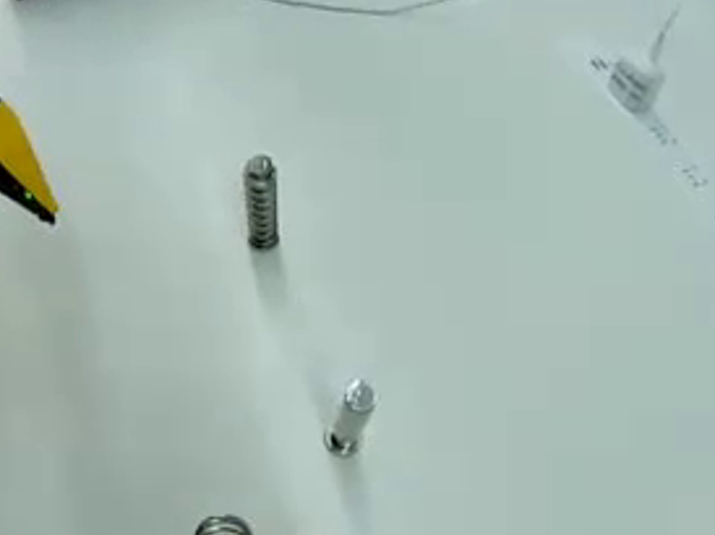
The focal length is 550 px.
pixel [314, 170] depth value (centimeters):
32
the bare pin near [350, 416] camera distance (centimeters):
19
nearest to cam (pixel [22, 16]|pixel [643, 484]):
pixel [643, 484]
farther item, pixel [254, 387] vs pixel [624, 134]:
pixel [624, 134]
pixel [183, 69] camera distance (centimeters):
36
depth of pixel [674, 285] (centimeters):
31
